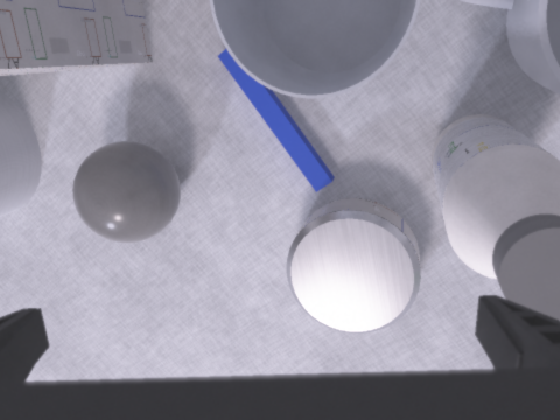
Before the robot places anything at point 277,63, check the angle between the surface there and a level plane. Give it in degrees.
78 degrees.
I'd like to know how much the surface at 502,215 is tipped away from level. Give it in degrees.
68 degrees.
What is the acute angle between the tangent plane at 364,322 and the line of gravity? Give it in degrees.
90 degrees.
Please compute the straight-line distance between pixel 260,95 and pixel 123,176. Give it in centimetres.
9.7 cm.
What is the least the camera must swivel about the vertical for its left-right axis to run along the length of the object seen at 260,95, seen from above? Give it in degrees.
52 degrees.
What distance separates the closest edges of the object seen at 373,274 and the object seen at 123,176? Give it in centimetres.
7.9 cm.
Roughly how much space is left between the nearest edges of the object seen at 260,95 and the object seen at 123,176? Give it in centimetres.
6.7 cm.
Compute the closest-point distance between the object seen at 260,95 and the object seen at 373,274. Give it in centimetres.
1.1 cm.
